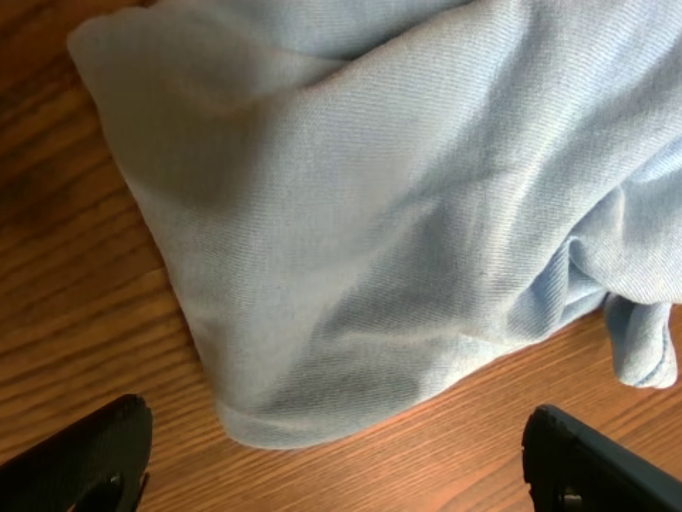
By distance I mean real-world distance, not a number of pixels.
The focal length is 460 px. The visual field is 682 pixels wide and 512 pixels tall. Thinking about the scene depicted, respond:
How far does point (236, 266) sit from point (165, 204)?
2.2 cm

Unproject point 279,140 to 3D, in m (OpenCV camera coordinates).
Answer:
(-0.013, -0.023, 0.094)

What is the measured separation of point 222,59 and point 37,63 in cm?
4.2

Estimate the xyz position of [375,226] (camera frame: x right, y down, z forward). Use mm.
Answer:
(8, -7, 110)

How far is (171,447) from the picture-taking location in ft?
0.54

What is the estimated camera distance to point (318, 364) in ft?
0.42

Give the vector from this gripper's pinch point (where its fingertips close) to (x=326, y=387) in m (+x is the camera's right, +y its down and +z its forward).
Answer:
(-0.003, 0.003, 0.035)

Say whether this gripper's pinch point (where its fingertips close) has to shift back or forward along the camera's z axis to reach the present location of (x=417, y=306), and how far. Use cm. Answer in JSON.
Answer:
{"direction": "forward", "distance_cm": 2.2}

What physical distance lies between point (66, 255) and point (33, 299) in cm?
1.6

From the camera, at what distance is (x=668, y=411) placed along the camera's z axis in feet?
0.82

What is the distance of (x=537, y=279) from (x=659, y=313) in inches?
3.03

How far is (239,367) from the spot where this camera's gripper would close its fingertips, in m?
0.04

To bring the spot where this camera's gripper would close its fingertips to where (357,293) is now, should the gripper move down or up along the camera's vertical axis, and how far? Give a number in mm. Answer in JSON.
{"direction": "up", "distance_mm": 24}

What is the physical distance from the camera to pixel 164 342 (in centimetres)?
14.3

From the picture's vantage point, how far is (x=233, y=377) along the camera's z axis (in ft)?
0.40

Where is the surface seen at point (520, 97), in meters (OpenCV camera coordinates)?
(0.040, -0.035, 0.102)

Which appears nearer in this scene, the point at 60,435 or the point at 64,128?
the point at 60,435

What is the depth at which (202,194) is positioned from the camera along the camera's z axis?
0.10m

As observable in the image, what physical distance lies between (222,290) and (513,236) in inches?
2.77

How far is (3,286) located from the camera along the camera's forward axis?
0.12 metres

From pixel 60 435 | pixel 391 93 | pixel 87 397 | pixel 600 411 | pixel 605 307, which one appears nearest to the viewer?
pixel 60 435

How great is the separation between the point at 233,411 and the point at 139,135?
7.7 centimetres

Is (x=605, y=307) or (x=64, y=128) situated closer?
(x=64, y=128)

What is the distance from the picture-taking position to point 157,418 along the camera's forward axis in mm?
155

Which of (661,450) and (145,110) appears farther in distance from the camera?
(661,450)

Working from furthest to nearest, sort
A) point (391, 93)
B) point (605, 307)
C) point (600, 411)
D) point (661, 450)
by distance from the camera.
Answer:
point (661, 450) → point (600, 411) → point (605, 307) → point (391, 93)

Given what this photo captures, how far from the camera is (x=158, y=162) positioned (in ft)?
0.34
